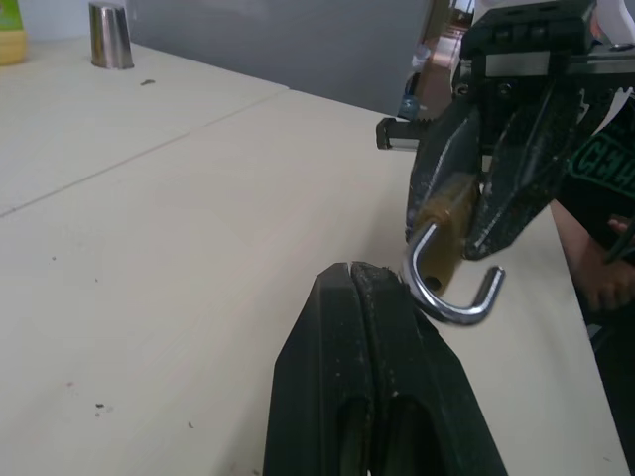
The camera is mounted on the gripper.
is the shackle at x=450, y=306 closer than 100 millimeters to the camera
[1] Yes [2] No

[1]

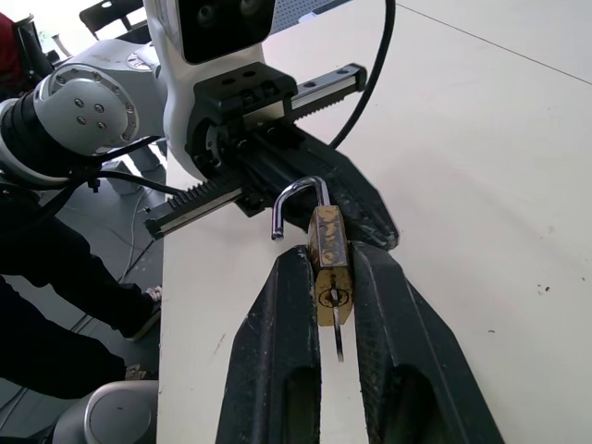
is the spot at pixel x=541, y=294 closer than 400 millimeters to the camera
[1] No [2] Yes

[2]

